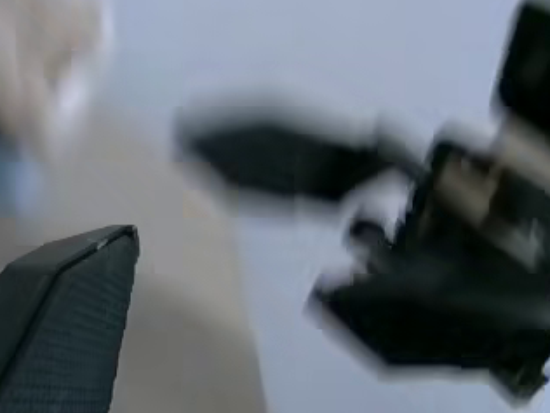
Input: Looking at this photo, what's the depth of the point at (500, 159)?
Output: 19.2 cm
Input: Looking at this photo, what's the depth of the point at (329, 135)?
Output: 22.3 cm
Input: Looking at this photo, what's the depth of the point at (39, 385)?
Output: 7.0 cm
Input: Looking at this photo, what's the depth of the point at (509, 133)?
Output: 19.3 cm
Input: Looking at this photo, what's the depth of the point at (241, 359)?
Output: 43.1 cm
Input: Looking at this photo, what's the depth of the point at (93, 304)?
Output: 8.7 cm
